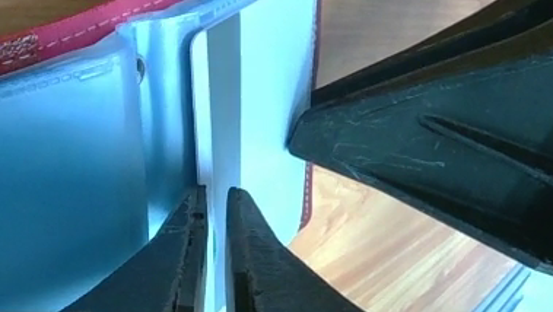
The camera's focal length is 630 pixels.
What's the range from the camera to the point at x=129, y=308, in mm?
78 mm.
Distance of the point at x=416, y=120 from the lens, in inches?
6.8 in.
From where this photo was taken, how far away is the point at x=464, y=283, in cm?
49.2 cm.
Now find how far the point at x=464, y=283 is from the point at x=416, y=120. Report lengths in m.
0.352 m.
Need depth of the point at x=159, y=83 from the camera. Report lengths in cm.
13.0 cm.
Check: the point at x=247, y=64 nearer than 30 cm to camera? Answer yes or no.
Yes.
